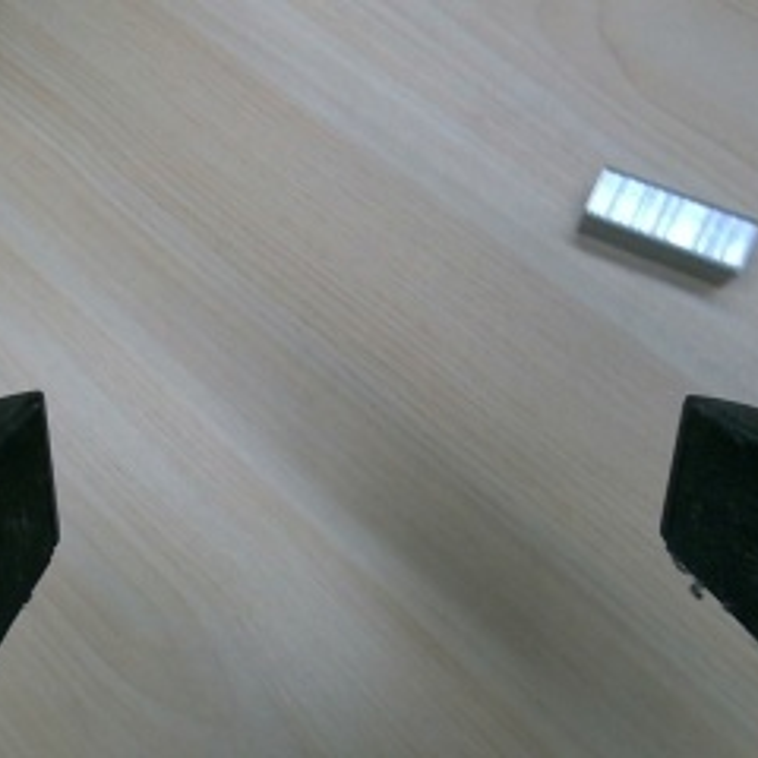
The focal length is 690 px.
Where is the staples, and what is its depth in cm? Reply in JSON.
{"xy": [671, 225], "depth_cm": 14.7}
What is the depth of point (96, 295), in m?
0.188
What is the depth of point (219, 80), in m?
0.189
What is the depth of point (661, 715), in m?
0.142
